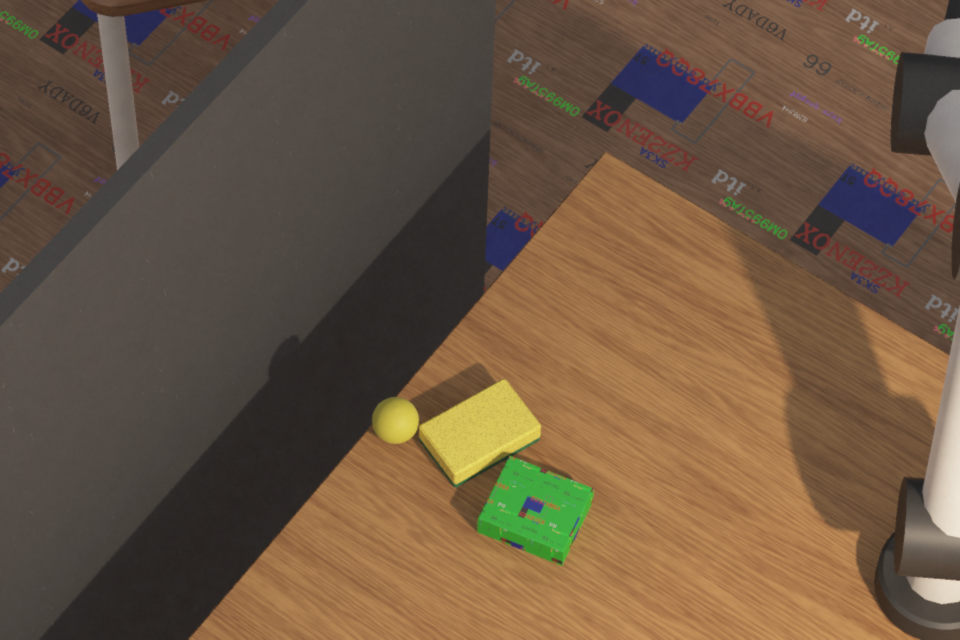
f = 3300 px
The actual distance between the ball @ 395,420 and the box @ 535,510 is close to 0.15m.
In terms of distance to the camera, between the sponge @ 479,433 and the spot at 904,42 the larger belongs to the spot at 904,42.
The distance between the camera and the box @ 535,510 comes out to 2.97m.
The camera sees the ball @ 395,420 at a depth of 3.01m.
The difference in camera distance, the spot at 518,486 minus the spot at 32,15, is -1.07m.
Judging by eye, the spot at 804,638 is 2.94m from the camera.
